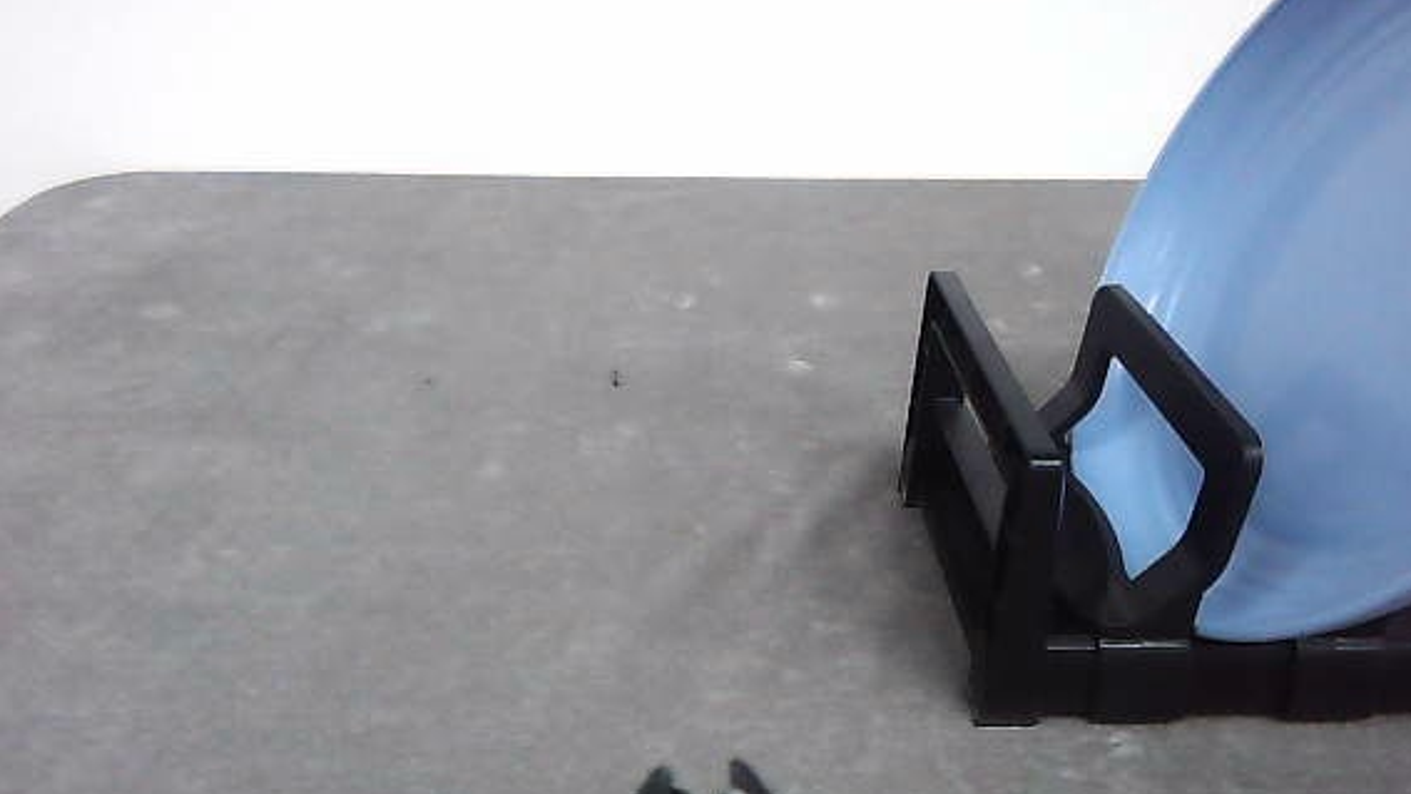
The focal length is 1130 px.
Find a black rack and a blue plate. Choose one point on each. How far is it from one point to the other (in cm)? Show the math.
Black rack: pixel (1071, 635), depth ~ 29.4 cm
Blue plate: pixel (1292, 237), depth ~ 34.2 cm
Offset across the image ~ 14.1 cm
Depth offset = 34.2 - 29.4 = 4.8 cm
Straight-line distance = sqrt(offset across the image**2 + depth offset**2) = sqrt(14.1**2 + 4.8**2) = 14.9 cm
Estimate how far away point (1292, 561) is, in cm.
29.9
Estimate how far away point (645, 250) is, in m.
0.602
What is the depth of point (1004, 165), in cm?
71.6
